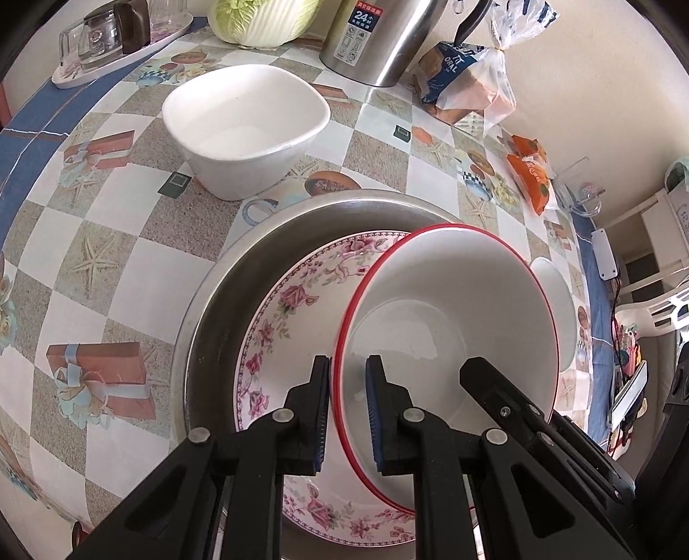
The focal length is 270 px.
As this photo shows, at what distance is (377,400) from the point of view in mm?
84

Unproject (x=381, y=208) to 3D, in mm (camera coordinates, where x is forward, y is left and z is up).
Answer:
(151, -21, 41)

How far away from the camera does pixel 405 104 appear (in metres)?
0.312

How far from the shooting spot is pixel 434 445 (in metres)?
0.060

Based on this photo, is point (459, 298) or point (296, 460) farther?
point (459, 298)

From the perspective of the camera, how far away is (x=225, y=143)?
7.83 inches

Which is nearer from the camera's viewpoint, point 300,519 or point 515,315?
point 300,519

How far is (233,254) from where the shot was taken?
11.4cm

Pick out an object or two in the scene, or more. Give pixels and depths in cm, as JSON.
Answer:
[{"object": "steel basin", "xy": [241, 273], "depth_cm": 11.4}, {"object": "squarish white bowl", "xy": [246, 127], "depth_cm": 21.1}, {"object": "round white bowl", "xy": [556, 309], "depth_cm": 23.0}, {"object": "floral plate", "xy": [295, 309], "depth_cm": 13.2}, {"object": "white red-rimmed bowl", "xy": [450, 317], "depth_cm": 14.2}]

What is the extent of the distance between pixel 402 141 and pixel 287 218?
8.37 inches

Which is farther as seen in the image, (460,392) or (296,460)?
(460,392)

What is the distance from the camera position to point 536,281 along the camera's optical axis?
0.103 m

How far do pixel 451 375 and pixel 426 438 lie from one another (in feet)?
0.275

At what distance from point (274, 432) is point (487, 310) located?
0.117 metres

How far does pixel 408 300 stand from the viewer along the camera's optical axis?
13.9cm

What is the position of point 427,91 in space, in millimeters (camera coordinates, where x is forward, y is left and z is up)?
(300, -114, 264)

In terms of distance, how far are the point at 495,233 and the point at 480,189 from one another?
6.2 cm

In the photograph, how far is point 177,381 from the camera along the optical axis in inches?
3.53
